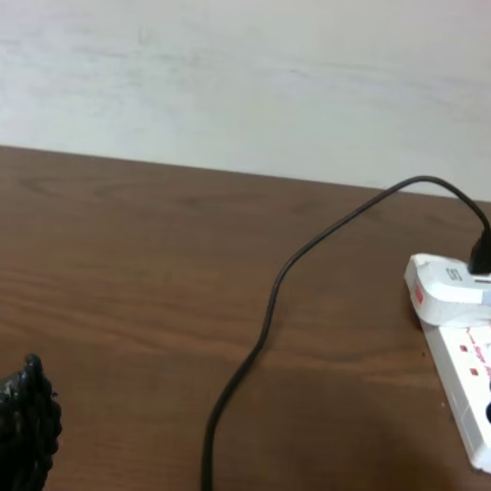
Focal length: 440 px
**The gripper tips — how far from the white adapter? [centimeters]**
27.4

